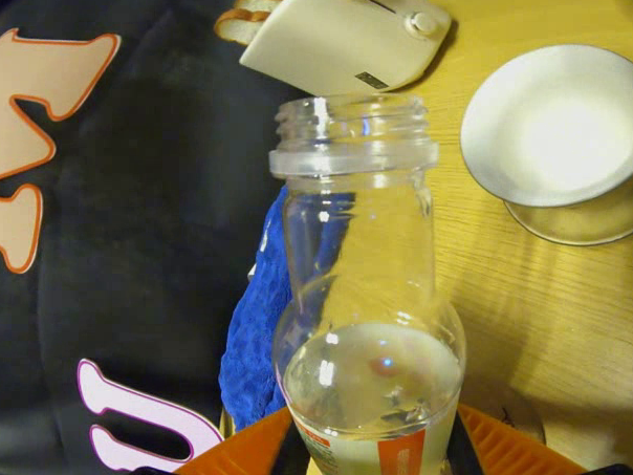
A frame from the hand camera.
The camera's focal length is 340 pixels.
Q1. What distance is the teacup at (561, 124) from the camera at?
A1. 11.0 cm

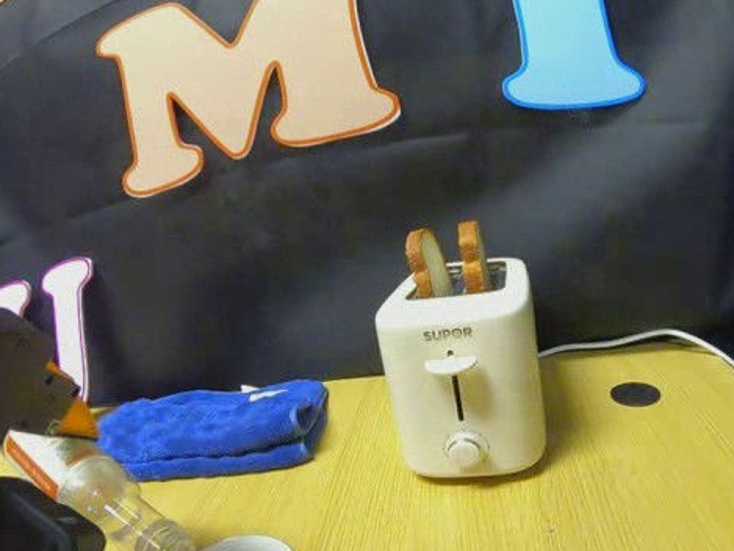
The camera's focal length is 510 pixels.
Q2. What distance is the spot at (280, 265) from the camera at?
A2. 68.6 cm

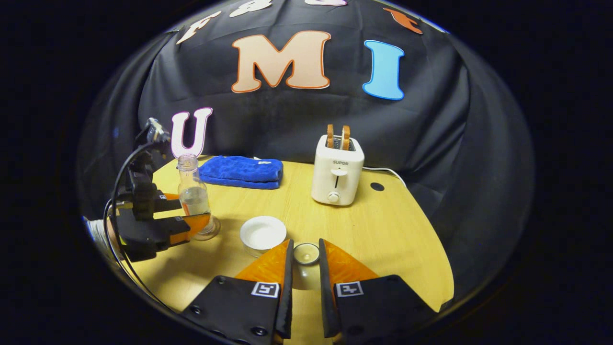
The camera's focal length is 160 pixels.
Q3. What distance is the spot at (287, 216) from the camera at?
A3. 38.3 cm

